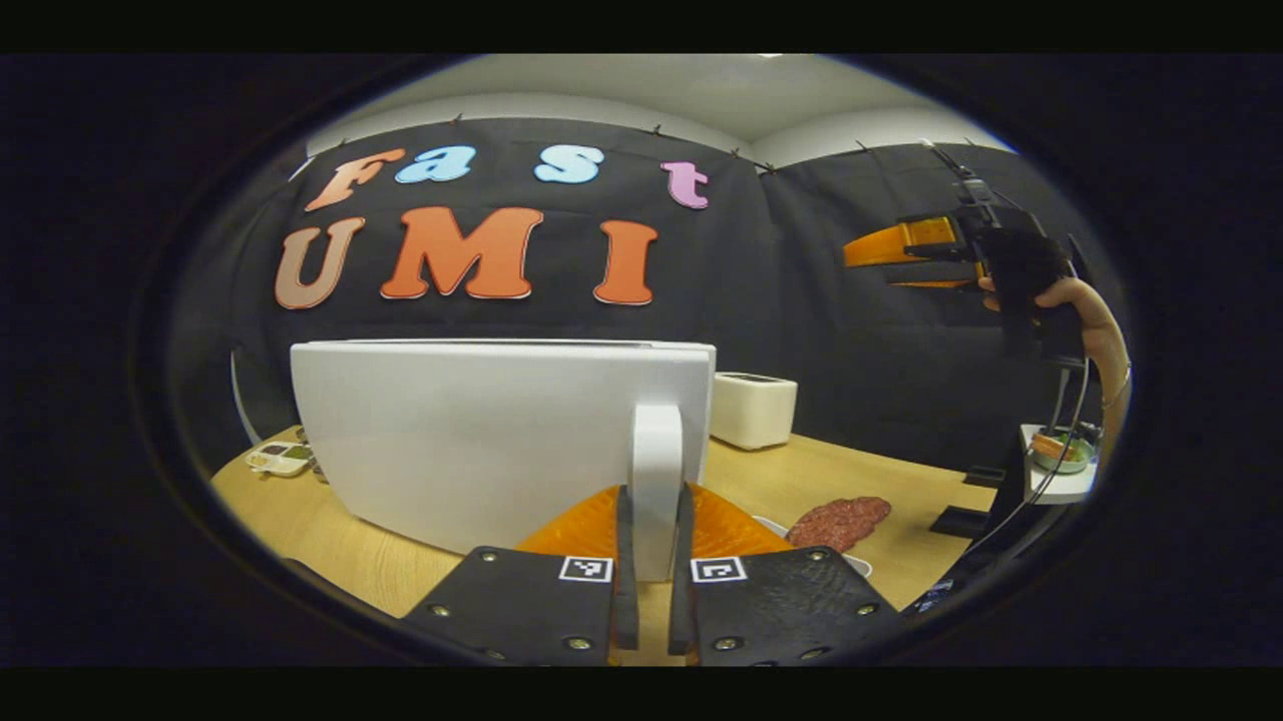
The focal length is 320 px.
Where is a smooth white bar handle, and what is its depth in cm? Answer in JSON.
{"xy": [657, 481], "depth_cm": 12.1}
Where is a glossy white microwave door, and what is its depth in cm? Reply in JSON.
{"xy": [501, 431], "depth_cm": 14.0}
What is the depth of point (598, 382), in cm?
13.6
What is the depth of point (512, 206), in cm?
67.6
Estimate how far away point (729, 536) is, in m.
0.09
